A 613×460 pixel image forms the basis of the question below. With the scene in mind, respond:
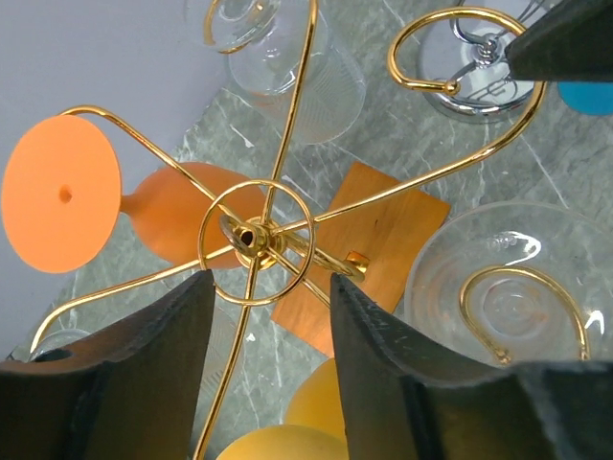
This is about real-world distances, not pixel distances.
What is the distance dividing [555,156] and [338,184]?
233mm

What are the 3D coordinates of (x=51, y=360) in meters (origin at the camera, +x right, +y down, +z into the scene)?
(-0.044, 0.023, 0.068)

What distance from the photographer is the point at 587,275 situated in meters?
0.424

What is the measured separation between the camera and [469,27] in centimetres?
46.5

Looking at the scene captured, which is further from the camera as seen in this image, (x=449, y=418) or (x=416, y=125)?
(x=416, y=125)

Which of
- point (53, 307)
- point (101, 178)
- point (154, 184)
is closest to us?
point (101, 178)

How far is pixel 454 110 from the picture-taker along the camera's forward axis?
46.8 cm

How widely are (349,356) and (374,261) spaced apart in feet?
1.220

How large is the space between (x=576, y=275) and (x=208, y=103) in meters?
0.492

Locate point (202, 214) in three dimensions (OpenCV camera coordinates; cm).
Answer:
(-6.8, -1.0, 26.6)

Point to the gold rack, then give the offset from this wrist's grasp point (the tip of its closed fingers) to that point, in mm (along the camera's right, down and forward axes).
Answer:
[251,235], offset (-11, -16, 30)

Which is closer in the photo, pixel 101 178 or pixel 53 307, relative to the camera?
pixel 101 178

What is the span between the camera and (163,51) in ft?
1.556

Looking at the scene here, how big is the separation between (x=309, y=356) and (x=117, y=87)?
1.262 feet

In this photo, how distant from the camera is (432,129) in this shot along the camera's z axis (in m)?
0.485

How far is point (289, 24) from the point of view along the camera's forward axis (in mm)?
201

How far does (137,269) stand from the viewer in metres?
0.580

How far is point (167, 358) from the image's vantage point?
0.295ft

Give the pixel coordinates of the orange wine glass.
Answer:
(61, 194)
